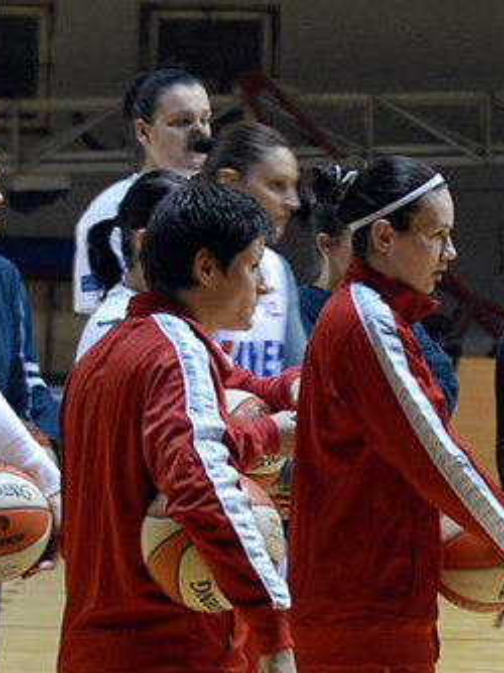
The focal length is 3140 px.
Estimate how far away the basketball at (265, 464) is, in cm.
574.6
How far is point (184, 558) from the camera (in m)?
4.426
